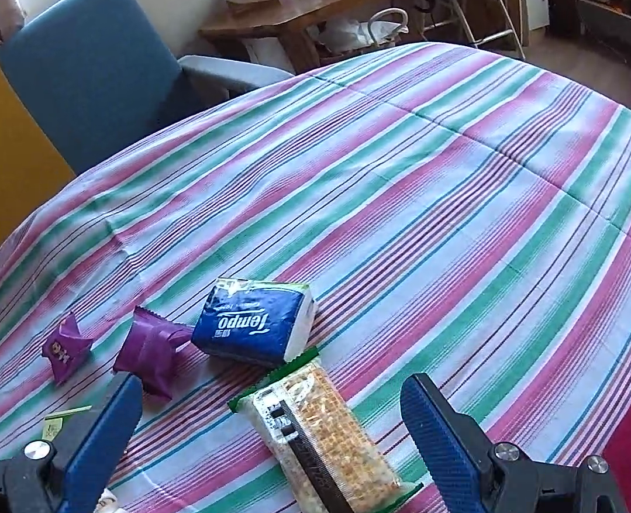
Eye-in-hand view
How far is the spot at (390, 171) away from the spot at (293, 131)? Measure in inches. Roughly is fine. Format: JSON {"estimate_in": 5}
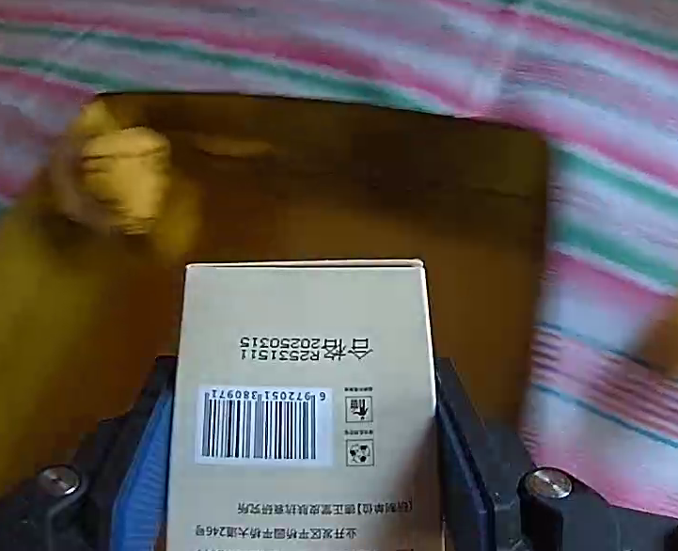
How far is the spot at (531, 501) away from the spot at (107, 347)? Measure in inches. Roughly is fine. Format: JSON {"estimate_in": 10}
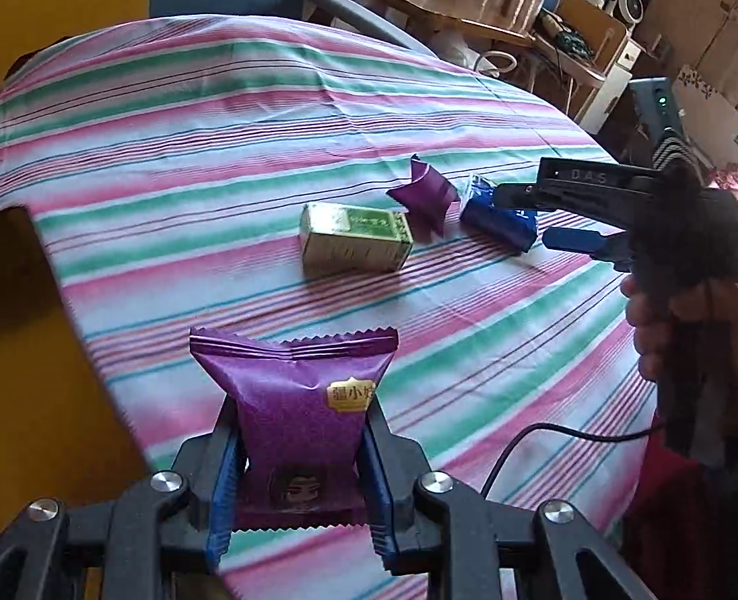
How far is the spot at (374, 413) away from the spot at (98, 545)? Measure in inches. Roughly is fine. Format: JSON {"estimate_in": 3}
